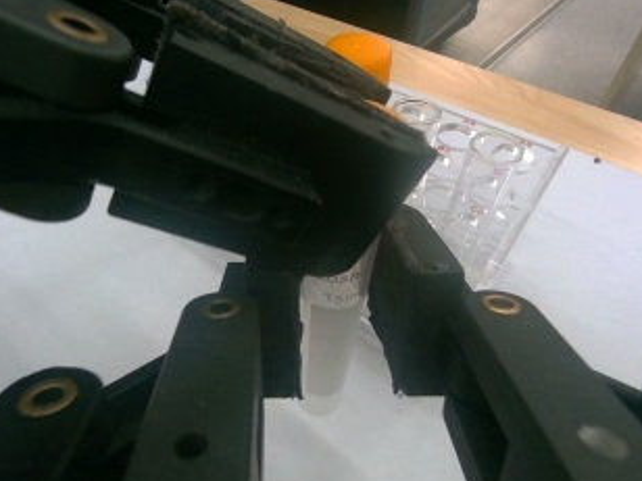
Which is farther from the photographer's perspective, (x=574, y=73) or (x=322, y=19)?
(x=574, y=73)

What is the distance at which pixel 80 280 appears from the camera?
225 mm

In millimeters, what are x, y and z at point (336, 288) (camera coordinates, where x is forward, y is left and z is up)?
(87, -3, -9)

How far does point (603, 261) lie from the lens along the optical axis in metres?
0.243

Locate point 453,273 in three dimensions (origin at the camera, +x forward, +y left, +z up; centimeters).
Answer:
(7.5, -2.1, -0.5)

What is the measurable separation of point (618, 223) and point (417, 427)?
17.2 cm

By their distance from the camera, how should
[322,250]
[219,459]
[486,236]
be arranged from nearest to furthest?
[219,459], [322,250], [486,236]

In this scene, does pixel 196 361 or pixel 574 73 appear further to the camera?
pixel 574 73

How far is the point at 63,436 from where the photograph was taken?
47 mm

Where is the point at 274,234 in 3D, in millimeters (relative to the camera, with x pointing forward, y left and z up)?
(63, 7, 1)

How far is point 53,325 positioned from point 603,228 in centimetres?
29.2

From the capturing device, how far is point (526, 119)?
1.193 feet

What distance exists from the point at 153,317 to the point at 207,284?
30mm

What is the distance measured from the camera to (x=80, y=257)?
0.235 m

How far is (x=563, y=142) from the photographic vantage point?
1.141ft

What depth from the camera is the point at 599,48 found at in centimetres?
191.6

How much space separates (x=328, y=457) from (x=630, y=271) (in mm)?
182

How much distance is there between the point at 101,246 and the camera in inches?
9.43

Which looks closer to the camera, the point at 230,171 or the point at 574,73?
the point at 230,171

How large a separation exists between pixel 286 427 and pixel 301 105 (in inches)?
6.23

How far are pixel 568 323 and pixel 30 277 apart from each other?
0.266 m

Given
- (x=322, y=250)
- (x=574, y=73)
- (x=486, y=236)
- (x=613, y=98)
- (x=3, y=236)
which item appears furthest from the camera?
(x=574, y=73)

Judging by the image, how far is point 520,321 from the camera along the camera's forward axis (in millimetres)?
70
